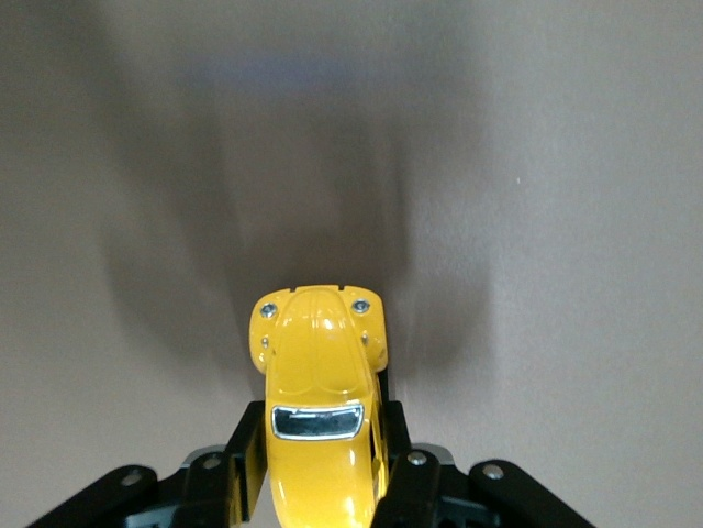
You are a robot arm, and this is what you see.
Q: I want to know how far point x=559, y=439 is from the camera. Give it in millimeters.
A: 168 mm
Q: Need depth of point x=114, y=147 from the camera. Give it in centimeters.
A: 14.8 cm
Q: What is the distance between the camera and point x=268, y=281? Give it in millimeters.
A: 158 mm
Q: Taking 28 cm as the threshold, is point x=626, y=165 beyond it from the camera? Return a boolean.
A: false
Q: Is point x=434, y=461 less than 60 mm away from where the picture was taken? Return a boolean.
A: false
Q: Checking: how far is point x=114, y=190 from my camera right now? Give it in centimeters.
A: 15.2 cm
